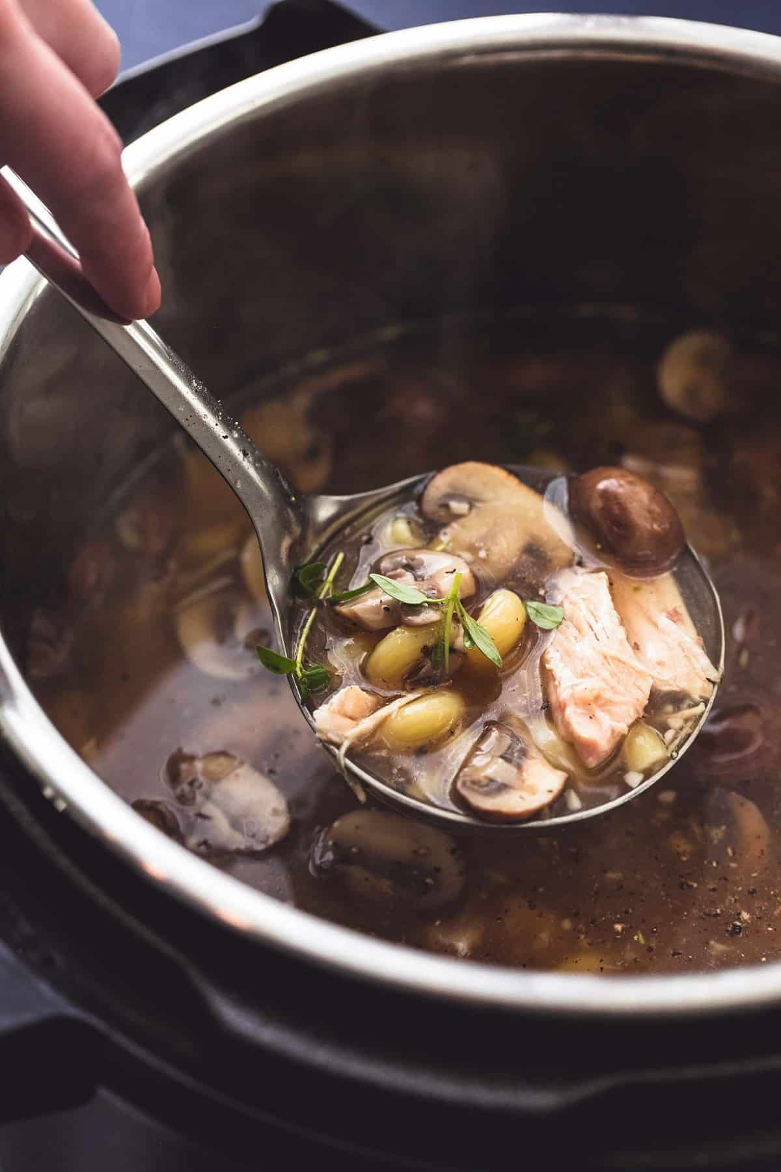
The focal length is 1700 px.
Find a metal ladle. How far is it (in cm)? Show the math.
Position in the image: (304, 514)
Edges: (6, 174), (650, 783)
Size in the image = sqrt((650 - 6)**2 + (783 - 174)**2) = 886 px
Physical size ~ 19.3 cm
Distance from the camera = focal length * physical size / size in the image = 1700 * 19.3 / 886 = 37.0 cm
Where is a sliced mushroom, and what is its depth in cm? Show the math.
Position in the image: (390, 861)
Edges: (315, 840), (463, 879)
Size in the image = sqrt((463 - 315)**2 + (879 - 840)**2) = 153 px
Physical size ~ 3.4 cm
Distance from the camera = focal length * physical size / size in the image = 1700 * 3.4 / 153 = 37.8 cm
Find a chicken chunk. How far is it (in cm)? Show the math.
Position in the image: (591, 668)
Edges: (582, 570), (601, 762)
Size in the image = sqrt((601 - 582)**2 + (762 - 570)**2) = 193 px
Physical size ~ 4.1 cm
Distance from the camera = focal length * physical size / size in the image = 1700 * 4.1 / 193 = 36.1 cm
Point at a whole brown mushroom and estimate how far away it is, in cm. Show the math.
Position in the image: (628, 519)
Edges: (578, 476), (673, 562)
Size in the image = sqrt((673 - 578)**2 + (562 - 476)**2) = 128 px
Physical size ~ 2.9 cm
Distance from the camera = focal length * physical size / size in the image = 1700 * 2.9 / 128 = 38.5 cm
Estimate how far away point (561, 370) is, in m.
0.471
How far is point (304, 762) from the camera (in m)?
0.393
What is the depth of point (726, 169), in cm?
42.7
